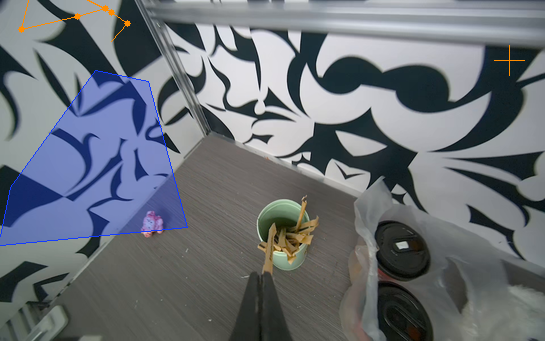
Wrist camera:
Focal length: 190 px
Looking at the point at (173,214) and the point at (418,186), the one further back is the point at (173,214).
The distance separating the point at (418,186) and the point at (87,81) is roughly 33 in.
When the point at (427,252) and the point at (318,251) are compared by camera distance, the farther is the point at (318,251).
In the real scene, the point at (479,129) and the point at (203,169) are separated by 27 in, point to point.
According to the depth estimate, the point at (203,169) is 27 in from the camera.
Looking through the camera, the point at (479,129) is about 13 in away.
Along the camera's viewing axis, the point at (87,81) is 19 in out.
